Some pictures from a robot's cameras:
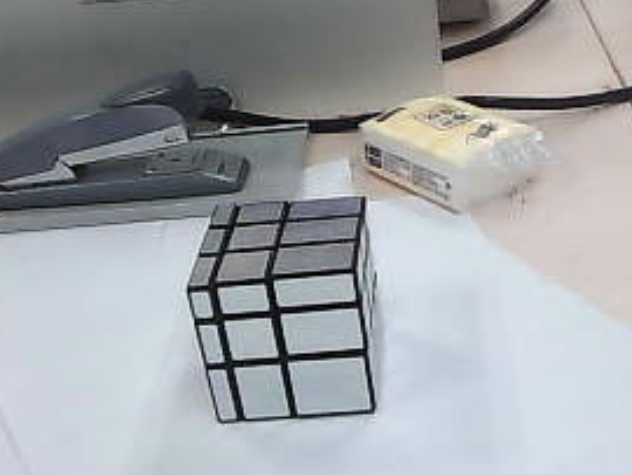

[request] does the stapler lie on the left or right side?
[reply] left
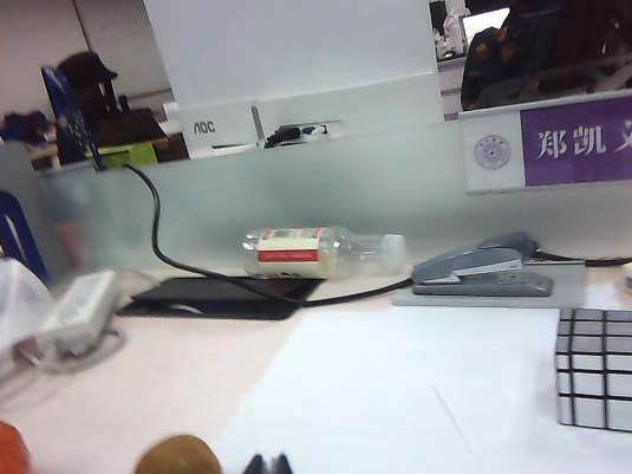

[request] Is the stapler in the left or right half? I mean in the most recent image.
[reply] right
